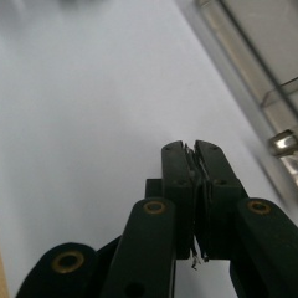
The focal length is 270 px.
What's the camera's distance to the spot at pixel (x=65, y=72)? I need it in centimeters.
16.3 centimeters
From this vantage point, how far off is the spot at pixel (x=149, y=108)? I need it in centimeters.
14.7 centimeters
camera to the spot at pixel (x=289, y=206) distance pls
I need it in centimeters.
12.0 centimeters
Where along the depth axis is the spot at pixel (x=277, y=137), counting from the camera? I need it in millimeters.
111 millimeters
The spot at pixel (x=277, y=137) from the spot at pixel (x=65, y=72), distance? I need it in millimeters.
123 millimeters
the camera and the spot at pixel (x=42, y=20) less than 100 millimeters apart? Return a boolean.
false
